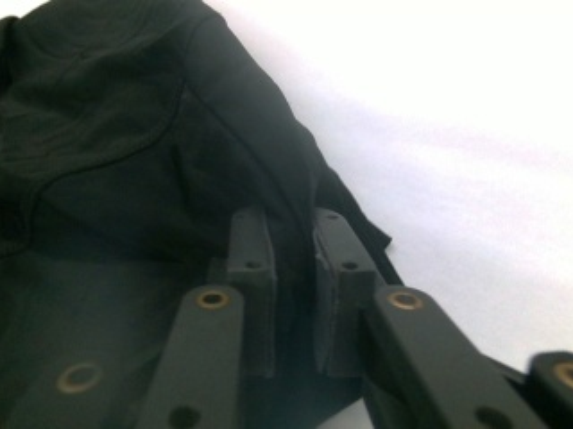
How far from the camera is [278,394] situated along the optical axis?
94mm

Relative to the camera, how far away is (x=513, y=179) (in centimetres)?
15.6

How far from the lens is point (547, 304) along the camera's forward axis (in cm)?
13.5

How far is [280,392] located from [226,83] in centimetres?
9.3

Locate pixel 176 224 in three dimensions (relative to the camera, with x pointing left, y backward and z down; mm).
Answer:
(38, -132, 3)

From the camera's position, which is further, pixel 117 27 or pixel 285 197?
pixel 117 27

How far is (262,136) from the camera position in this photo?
0.11 meters

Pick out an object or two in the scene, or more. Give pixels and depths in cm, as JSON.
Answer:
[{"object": "garment", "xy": [68, 179], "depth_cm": 13.9}]

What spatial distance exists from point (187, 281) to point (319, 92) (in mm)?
107

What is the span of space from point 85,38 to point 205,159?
0.12 m

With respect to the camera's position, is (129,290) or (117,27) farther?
(117,27)

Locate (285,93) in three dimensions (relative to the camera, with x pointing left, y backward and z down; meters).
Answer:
(0.001, -0.185, -0.057)

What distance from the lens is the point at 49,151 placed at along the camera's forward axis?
157mm

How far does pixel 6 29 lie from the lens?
0.646 ft

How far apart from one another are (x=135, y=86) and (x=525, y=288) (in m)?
0.17

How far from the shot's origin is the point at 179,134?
138mm

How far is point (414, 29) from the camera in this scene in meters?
0.20

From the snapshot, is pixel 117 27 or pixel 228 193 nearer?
pixel 228 193
